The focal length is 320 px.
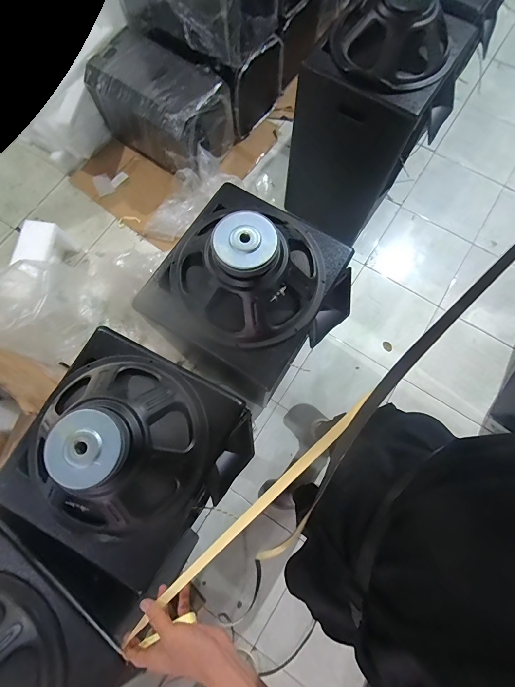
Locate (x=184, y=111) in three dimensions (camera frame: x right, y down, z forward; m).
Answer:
(-0.296, -0.944, 1.290)

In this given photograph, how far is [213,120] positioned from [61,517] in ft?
5.223

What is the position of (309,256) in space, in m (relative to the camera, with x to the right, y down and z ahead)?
(0.126, -0.212, 0.774)

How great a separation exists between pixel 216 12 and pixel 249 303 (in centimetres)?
121.4

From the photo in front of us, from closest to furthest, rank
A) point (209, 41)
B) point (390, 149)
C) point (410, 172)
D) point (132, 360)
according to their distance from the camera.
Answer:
point (132, 360) → point (390, 149) → point (209, 41) → point (410, 172)

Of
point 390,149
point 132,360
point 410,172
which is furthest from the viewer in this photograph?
point 410,172

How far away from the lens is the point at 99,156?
1.668 metres

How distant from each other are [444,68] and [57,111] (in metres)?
1.515

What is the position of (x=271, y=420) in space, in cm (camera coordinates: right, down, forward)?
(5.8, 32.3, 133.7)

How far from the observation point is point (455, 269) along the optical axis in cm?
152.0

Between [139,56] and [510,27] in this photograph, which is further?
[510,27]

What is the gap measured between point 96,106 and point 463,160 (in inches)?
70.52

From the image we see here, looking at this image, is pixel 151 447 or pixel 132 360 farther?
pixel 132 360

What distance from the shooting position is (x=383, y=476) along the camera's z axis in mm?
410

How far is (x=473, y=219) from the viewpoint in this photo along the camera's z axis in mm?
1564

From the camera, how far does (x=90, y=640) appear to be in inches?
25.13

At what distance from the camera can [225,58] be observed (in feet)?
4.149

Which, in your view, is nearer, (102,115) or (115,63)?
(115,63)

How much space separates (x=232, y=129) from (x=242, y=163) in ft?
0.550

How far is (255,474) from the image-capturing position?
50.30 inches

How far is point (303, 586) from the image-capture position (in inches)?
17.95

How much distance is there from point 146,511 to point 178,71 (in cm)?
169.0

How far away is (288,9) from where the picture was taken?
135.5 centimetres
